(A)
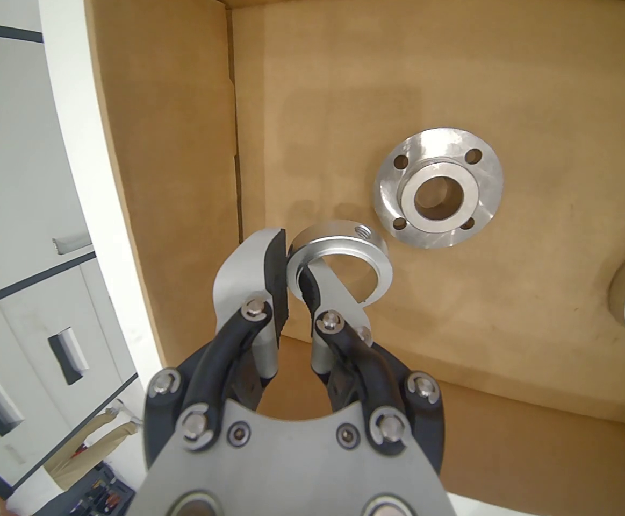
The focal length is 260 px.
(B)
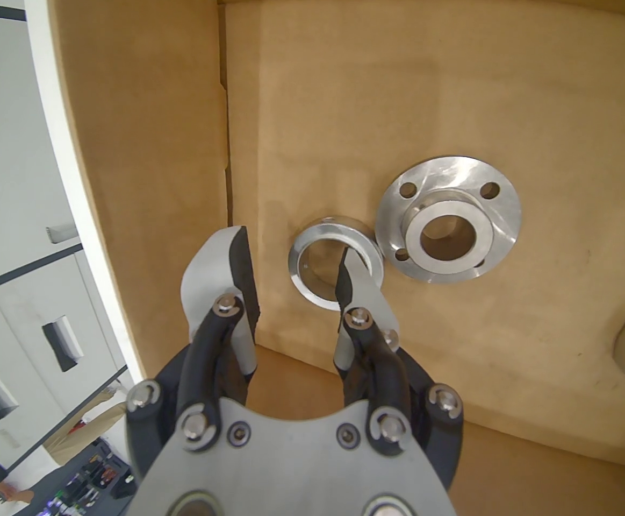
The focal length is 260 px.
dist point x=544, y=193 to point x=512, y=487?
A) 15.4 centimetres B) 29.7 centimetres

A)

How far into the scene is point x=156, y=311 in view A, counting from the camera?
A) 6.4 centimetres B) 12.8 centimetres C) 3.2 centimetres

B)

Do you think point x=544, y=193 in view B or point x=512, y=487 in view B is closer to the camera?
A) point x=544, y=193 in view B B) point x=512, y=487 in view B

A)

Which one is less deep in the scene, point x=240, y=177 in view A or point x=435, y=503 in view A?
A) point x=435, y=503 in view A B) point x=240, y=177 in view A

A)

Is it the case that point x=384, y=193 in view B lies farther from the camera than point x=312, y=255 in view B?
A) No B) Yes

A)

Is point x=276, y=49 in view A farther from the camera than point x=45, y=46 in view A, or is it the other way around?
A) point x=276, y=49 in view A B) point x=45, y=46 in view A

B)

